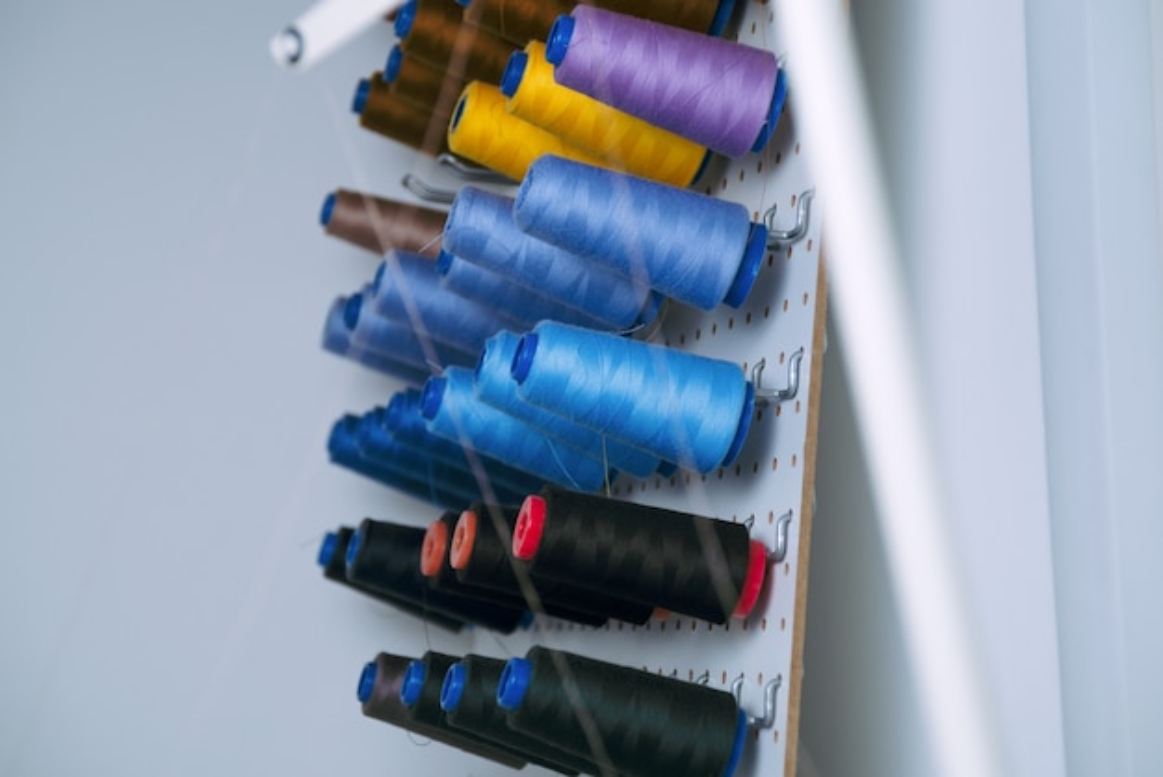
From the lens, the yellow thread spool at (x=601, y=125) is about 43.9 inches away.
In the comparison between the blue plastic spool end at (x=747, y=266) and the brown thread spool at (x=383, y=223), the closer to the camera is the blue plastic spool end.
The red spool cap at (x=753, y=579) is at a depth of 39.7 inches.
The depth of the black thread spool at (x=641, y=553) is 40.0 inches.
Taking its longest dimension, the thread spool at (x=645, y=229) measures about 4.6 inches.
